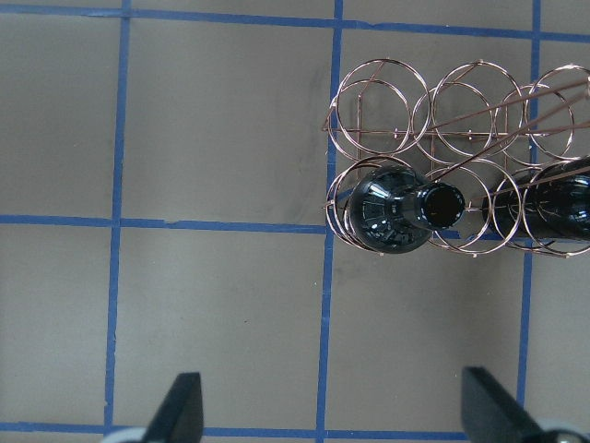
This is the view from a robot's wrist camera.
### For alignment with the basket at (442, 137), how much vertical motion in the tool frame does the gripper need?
0.123 metres up in the tool frame.

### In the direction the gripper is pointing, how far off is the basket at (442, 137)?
0.340 metres forward.

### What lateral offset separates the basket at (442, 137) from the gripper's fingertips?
It comes to 0.153 metres to the right.

